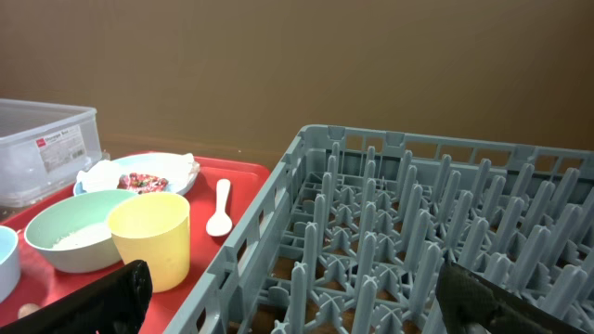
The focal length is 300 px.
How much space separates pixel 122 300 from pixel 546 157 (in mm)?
581

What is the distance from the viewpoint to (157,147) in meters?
0.666

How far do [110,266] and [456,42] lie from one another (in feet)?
1.994

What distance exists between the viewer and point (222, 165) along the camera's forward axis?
0.569 metres

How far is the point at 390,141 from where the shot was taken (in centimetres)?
49.3

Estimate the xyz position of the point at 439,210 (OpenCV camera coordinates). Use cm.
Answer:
(20.2, 6.1, 41.7)

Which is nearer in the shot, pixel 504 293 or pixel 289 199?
pixel 504 293

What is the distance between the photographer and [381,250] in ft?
1.164

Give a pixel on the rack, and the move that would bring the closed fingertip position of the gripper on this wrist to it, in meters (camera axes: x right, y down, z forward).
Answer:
(418, 233), offset (0.127, 0.034, 0.213)

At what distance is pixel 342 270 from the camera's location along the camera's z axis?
313 mm

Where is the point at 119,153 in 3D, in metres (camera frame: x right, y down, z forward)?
(-0.371, -0.026, 0.635)

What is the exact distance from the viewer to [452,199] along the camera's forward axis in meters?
0.400

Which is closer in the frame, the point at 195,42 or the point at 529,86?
the point at 529,86

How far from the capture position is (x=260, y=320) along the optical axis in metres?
0.285

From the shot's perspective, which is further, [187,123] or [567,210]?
[187,123]

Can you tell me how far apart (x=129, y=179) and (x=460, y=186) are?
1.714 feet

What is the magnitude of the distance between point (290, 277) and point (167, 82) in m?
0.526

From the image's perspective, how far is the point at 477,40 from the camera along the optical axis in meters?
0.500
